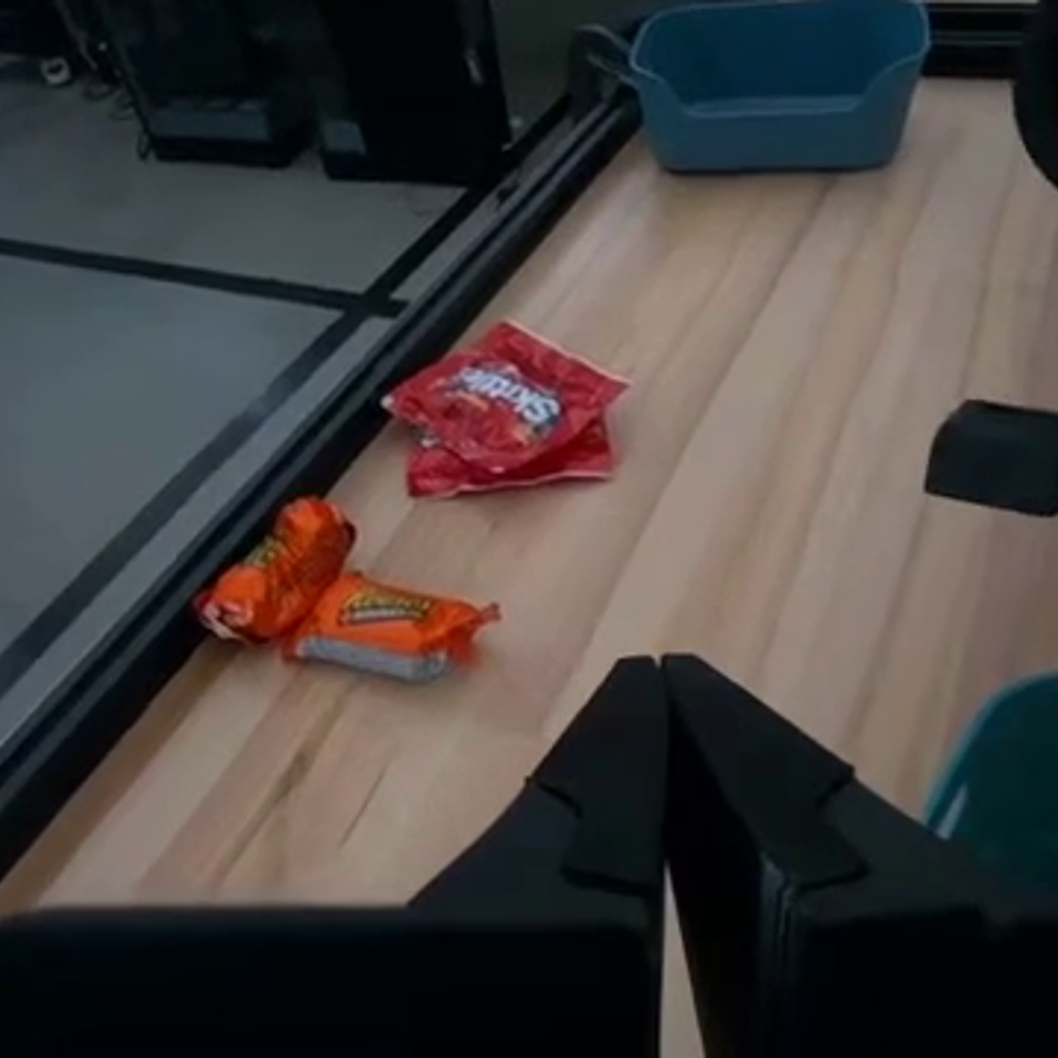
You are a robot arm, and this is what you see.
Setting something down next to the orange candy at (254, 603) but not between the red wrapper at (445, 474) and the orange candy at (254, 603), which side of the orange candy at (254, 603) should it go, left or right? left
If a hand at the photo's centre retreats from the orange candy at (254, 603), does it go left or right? right
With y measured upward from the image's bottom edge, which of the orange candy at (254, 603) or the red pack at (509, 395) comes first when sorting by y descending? the red pack
